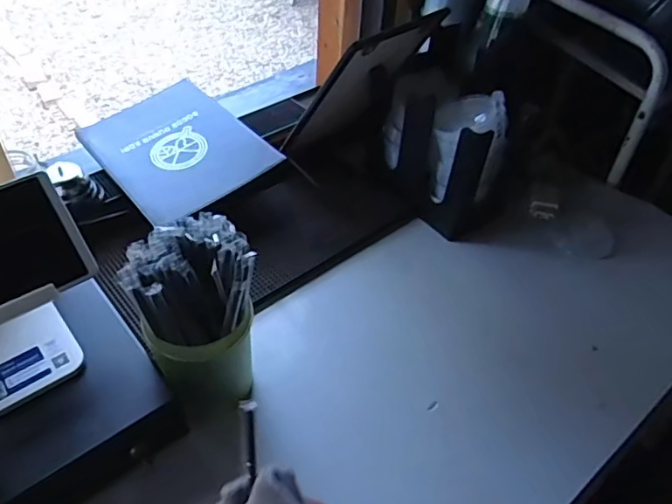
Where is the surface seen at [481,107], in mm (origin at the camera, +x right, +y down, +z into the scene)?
(208, -212, 832)

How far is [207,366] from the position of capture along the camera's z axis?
2.034ft

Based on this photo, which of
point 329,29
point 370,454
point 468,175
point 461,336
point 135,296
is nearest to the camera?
point 135,296

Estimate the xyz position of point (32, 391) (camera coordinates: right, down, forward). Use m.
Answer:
(-0.312, 0.144, 0.536)

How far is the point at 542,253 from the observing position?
887 mm

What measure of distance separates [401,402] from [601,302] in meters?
0.358

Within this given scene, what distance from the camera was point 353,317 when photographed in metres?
0.773

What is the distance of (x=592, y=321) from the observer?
0.805 m

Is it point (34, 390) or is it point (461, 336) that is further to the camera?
point (461, 336)

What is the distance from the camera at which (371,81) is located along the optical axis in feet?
2.958

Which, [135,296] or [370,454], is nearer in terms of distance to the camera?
[135,296]

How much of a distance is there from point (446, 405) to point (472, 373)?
6.4 cm

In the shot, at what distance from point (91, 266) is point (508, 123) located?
619 mm

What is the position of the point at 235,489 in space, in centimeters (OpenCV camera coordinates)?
(-7.9, 18.6, 42.5)

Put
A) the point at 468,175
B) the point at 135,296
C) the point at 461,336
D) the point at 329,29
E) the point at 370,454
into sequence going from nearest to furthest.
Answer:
the point at 135,296 → the point at 370,454 → the point at 461,336 → the point at 468,175 → the point at 329,29

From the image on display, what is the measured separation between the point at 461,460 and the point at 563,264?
14.97 inches

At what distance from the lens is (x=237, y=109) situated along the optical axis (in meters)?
1.213

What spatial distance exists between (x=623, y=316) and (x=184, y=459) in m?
0.623

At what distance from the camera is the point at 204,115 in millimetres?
936

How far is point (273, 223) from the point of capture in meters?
0.915

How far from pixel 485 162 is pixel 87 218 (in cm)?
59.6

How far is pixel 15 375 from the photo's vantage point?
1.795 ft

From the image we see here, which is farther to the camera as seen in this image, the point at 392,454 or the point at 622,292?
the point at 622,292
